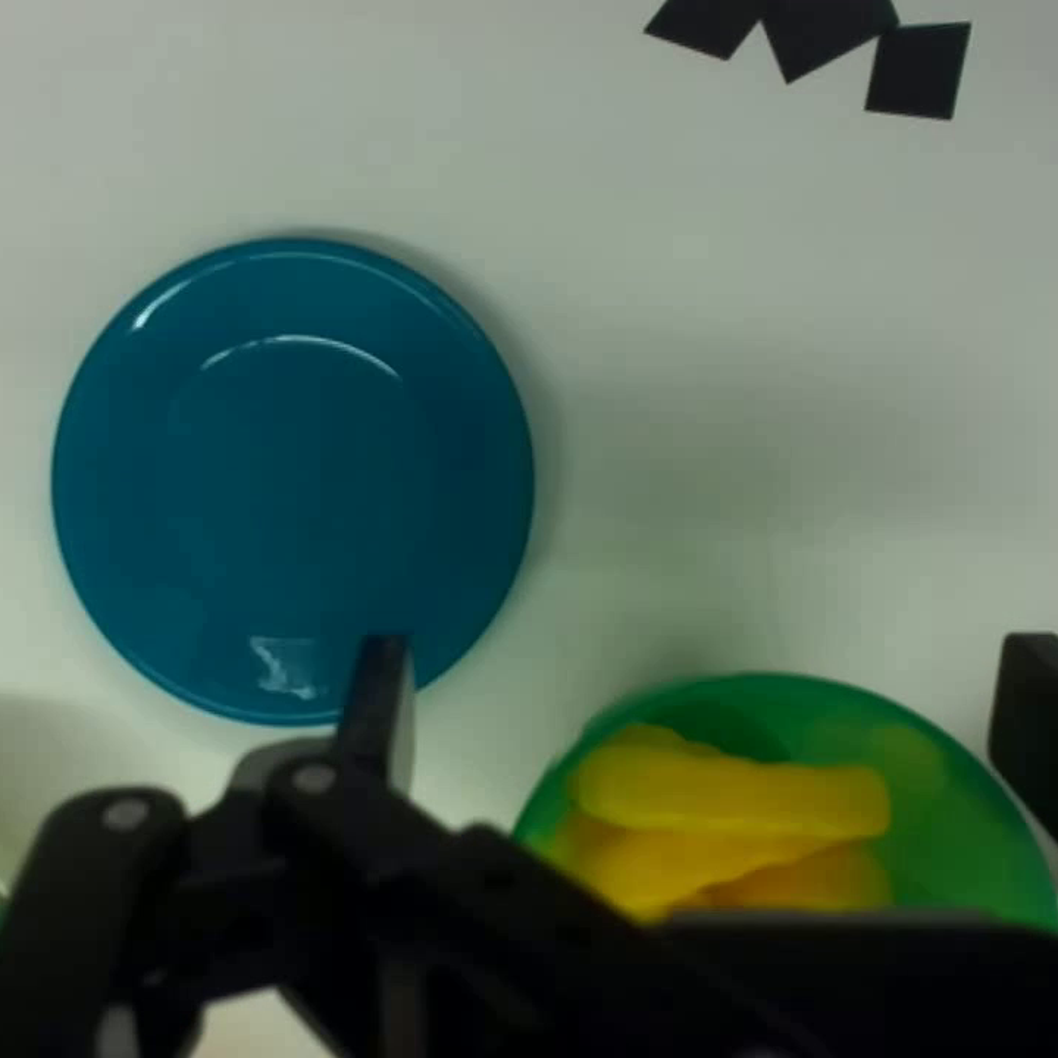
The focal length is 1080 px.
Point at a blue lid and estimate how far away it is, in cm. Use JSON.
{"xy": [291, 443], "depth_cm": 22.0}
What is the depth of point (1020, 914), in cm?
15.1
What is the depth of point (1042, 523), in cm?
21.9
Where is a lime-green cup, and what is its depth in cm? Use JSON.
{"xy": [958, 850], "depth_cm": 15.6}
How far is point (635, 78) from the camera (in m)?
0.224
